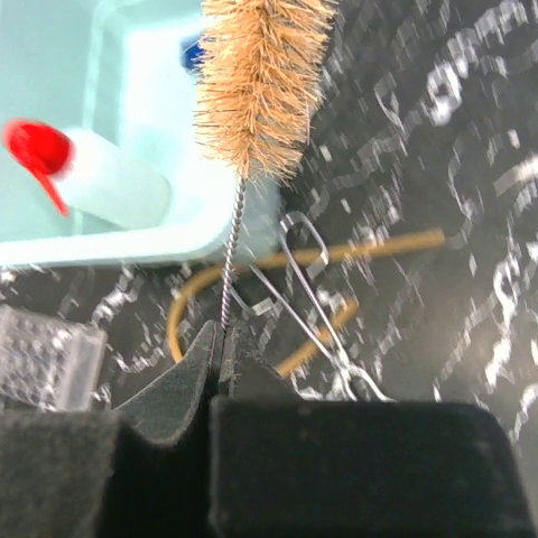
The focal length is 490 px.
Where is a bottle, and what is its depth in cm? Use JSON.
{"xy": [96, 182], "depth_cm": 35.9}
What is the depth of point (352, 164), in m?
0.38
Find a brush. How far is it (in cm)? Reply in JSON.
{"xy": [265, 39], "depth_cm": 10.4}
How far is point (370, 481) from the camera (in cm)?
3.1
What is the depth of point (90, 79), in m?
0.45
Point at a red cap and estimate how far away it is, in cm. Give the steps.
Pixel: (37, 142)
Opposite edges: (32, 173), (71, 141)
Size in the image = √((71 - 32)² + (173 - 141)²) = 50 px
True size ≈ 3.4 cm
Depth = focal length · true size / size in the image = 490 · 3.4 / 50 = 33.3 cm
